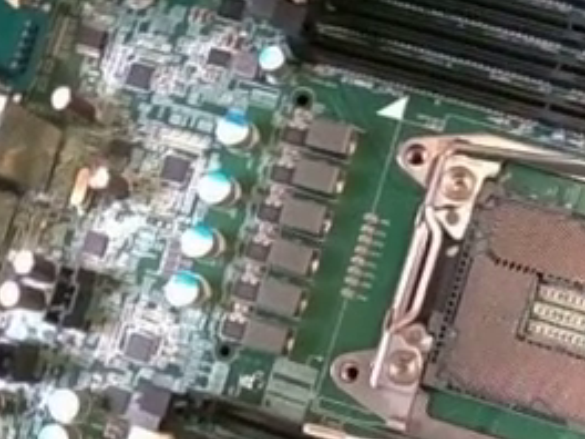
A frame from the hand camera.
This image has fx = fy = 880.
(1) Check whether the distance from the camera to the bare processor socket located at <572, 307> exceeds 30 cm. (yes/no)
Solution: no
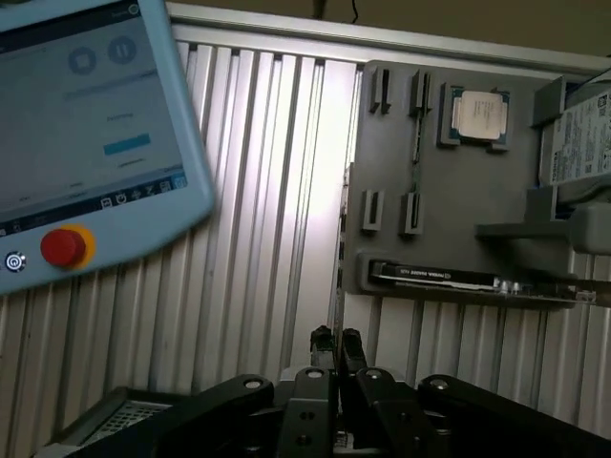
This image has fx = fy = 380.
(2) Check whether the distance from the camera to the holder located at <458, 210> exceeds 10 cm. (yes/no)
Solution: yes
